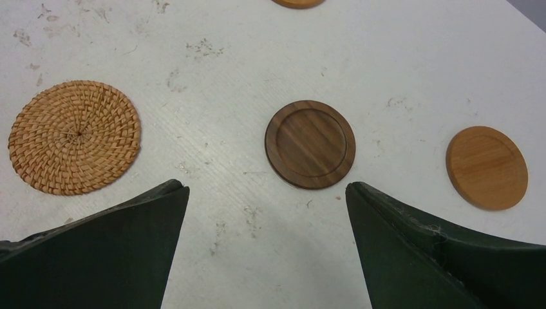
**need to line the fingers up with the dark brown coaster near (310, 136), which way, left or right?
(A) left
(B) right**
B

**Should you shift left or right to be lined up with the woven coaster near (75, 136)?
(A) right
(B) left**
B

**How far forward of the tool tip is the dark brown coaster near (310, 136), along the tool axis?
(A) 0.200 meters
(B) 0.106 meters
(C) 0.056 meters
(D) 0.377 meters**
B

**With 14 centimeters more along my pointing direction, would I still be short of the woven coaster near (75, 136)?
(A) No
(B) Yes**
A

